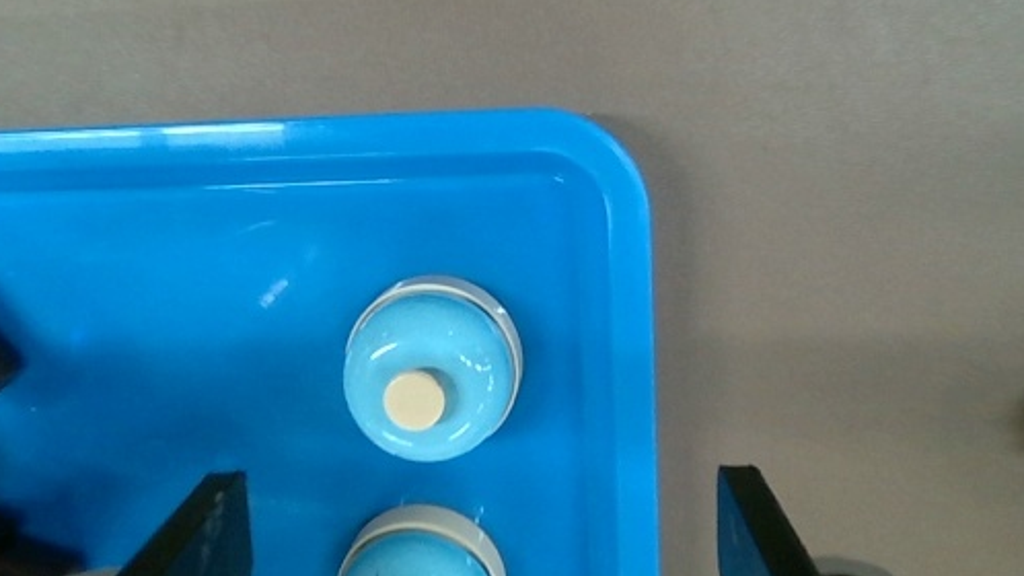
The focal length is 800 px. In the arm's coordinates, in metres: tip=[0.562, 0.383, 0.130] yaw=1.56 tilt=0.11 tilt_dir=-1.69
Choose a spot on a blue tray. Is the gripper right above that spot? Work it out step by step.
Blue tray: at (181, 272)
Going straight down, the gripper lands at: (542, 317)
Offset right in the picture ≈ -0.137 m
Offset up in the picture ≈ 0.016 m
Picture right, in the arm's axes = (cos(yaw), sin(yaw)) = (cos(1.56), sin(1.56)) = (0.011, 1.000)
Picture up, in the arm's axes = (-sin(yaw), cos(yaw)) = (-1.000, 0.011)
Move = offset right × picture right + offset up × picture up = -0.137 × (0.011, 1.000) + 0.016 × (-1.000, 0.011) = (-0.018, -0.137) m
Goal = tip + move = (0.562, 0.383) + (-0.018, -0.137) = (0.544, 0.246) m
Length of the move = √((-0.018)² + (-0.137)²) = 0.138 m
Lined up (within 0.02 m)? 0.138 ≥ 0.02, so no
